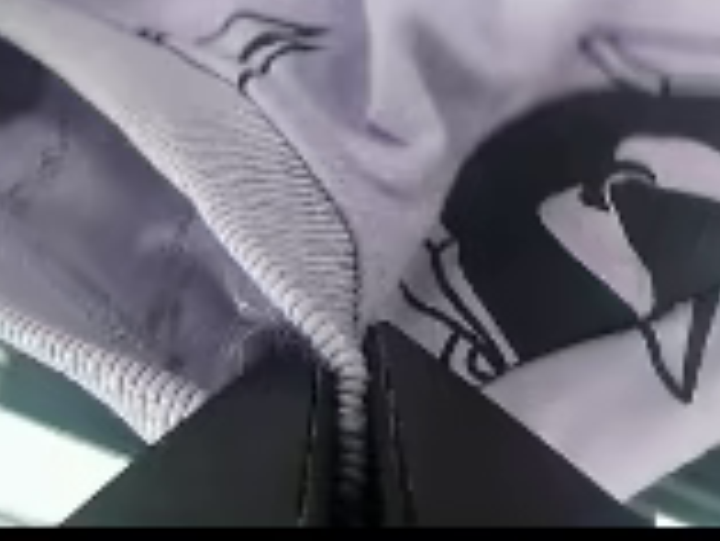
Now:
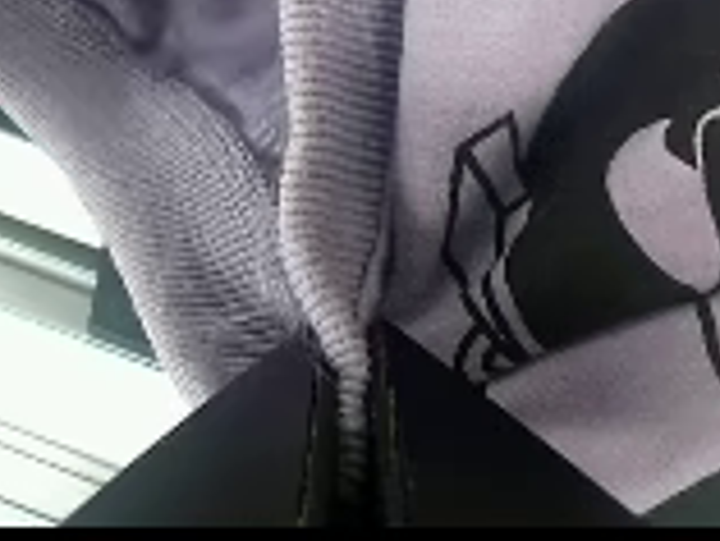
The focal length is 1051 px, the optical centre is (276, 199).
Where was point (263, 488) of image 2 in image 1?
on the gripper
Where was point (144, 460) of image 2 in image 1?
on the gripper
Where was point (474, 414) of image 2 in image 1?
on the gripper
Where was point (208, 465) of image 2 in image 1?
on the gripper
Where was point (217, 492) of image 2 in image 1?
on the gripper
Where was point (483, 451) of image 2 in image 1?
on the gripper
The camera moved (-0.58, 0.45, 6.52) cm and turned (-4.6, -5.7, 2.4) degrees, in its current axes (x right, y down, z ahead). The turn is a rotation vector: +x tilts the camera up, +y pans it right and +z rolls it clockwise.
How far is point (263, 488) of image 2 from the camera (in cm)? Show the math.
In image 1: it moves with the camera, so can't triangulate
Depth by eye ≈ 10.7 cm
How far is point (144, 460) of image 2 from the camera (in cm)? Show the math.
In image 1: it moves with the camera, so can't triangulate
Depth by eye ≈ 11.3 cm
